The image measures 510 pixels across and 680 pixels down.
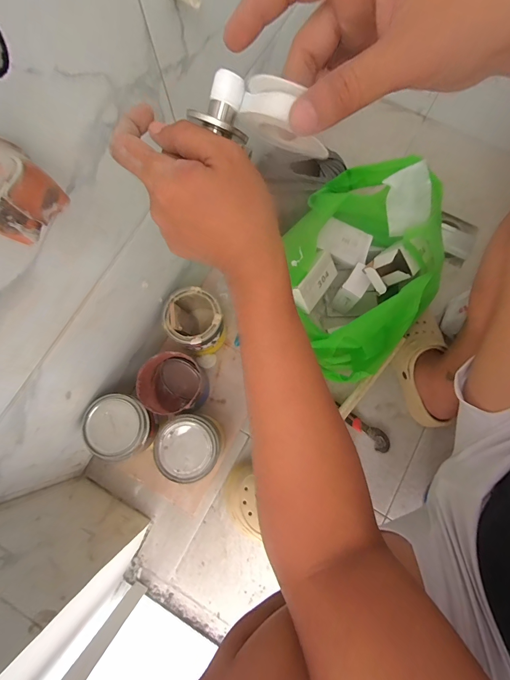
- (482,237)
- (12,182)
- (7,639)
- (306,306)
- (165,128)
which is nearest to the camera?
(12,182)

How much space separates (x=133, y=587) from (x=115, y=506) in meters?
0.141

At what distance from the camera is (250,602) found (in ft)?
1.856

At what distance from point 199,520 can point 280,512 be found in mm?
444

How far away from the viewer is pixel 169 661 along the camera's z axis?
18.69 inches

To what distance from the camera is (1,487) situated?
1.362ft

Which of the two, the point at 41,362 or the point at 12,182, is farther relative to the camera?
the point at 41,362

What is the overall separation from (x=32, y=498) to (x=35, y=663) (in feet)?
0.627

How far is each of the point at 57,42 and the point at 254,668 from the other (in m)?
0.467

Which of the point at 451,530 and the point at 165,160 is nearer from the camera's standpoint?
the point at 165,160

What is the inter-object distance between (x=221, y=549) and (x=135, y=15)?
760 millimetres

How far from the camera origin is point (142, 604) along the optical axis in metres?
0.535

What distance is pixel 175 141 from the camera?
0.216 meters

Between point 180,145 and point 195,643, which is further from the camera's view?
point 195,643

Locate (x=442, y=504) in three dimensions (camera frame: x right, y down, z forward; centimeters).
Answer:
(22.0, 19.4, 36.8)

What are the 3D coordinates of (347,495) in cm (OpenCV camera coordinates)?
(6.8, 11.5, 23.1)

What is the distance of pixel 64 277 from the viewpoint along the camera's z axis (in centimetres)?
34.0

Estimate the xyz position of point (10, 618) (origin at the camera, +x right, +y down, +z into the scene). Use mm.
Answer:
(-236, 269, 301)

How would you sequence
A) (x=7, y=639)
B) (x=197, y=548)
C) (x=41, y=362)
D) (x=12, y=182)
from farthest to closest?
1. (x=197, y=548)
2. (x=41, y=362)
3. (x=7, y=639)
4. (x=12, y=182)

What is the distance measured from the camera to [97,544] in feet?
1.491

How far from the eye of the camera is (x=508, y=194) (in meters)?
0.766

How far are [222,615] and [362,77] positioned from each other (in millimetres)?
763

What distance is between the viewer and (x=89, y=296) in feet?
1.282
